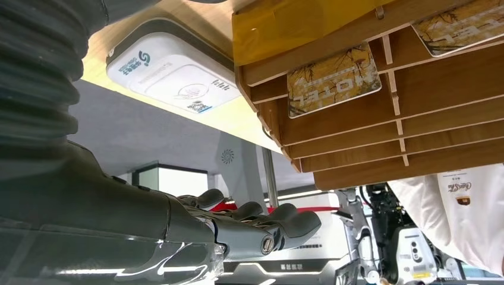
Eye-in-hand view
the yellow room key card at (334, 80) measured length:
5 cm
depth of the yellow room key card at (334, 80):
15 cm
